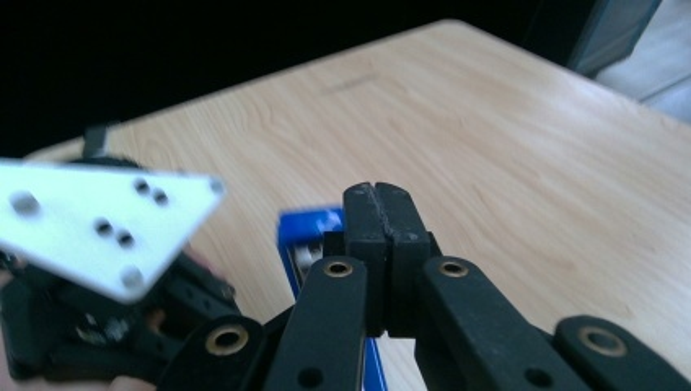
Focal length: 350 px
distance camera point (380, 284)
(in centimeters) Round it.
It's roughly 8 centimeters from the lens.
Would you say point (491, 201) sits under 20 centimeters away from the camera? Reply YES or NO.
NO
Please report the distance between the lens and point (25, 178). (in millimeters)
The depth is 104 millimeters.
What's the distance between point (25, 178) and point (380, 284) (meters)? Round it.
About 0.11 meters, straight-line.
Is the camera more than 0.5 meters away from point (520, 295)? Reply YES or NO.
NO
